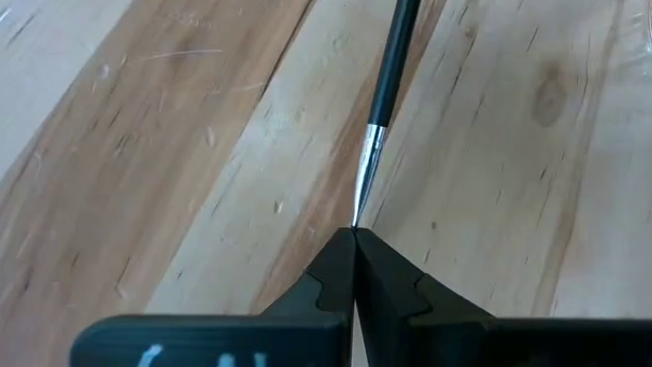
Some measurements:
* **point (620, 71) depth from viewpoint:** 18 cm
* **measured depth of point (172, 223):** 10 cm
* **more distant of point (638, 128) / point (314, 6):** Point (638, 128)
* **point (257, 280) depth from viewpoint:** 10 cm
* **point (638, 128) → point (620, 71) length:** 3 cm
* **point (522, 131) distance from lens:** 15 cm
